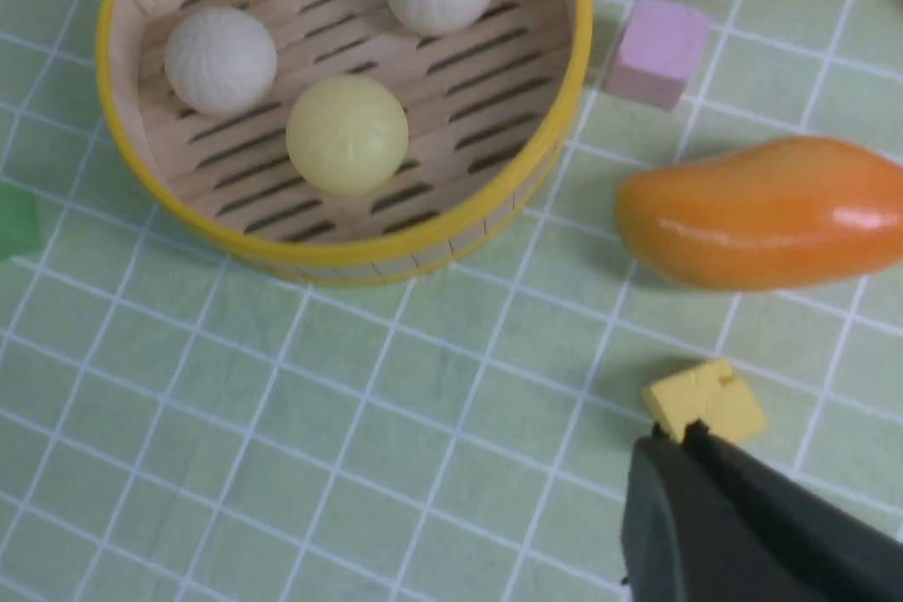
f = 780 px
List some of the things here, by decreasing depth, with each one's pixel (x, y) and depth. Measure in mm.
white ball: [220, 62]; 350 mm
pale green ball: [346, 135]; 336 mm
yellow block: [711, 393]; 322 mm
orange plastic vegetable: [798, 211]; 311 mm

